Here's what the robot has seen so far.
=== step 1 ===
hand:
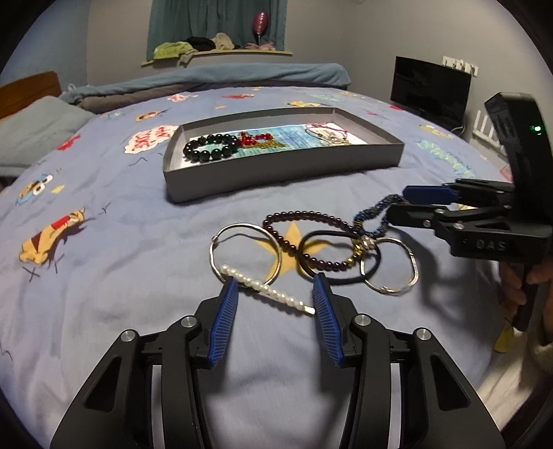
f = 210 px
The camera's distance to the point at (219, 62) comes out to 65.9 inches.
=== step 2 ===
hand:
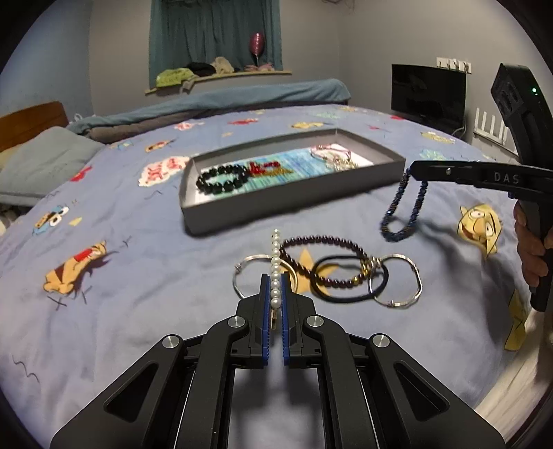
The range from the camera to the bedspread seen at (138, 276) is 5.9 inches.
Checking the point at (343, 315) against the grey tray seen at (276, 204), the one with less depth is the point at (343, 315).
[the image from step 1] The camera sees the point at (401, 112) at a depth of 27.1 inches.
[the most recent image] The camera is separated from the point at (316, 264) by 6.4 inches.
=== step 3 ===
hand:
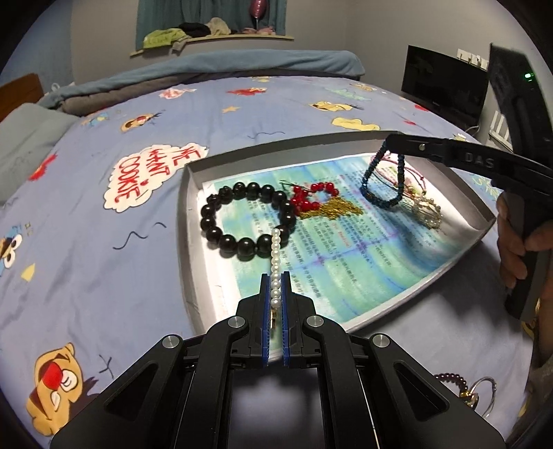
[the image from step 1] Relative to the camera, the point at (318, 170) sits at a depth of 8.7 inches.
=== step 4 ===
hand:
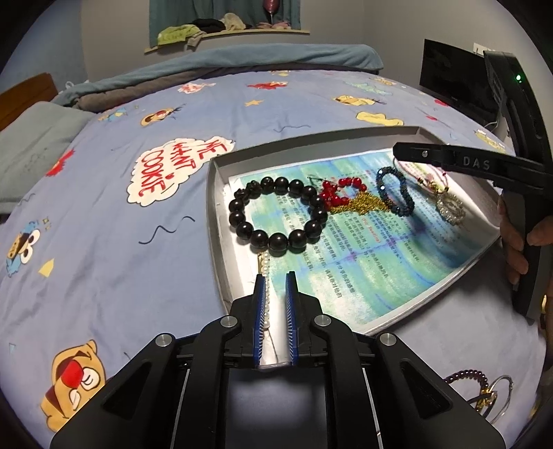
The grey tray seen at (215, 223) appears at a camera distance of 6.1 inches.
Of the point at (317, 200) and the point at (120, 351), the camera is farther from the point at (317, 200).
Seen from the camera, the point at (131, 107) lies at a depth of 21.4 inches.
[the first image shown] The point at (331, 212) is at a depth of 7.0 inches.
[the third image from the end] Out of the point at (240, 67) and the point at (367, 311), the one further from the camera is the point at (240, 67).
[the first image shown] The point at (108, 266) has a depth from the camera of 4.4 inches.
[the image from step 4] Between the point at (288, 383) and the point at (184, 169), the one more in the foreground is the point at (288, 383).
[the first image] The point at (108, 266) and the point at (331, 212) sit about 7.1 inches from each other.
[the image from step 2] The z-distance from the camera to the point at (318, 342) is 2.7 inches.
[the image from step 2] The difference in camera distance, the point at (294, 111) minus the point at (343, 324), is 32.0 inches.
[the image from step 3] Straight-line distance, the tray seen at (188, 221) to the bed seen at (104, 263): 3.7 inches.
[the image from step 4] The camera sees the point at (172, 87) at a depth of 25.5 inches.
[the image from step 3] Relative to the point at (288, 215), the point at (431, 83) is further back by 30.9 inches.
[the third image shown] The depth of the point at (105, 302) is 4.7 inches.
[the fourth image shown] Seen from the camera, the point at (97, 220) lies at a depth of 7.2 inches.
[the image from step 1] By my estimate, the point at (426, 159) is 11.5 inches from the camera.
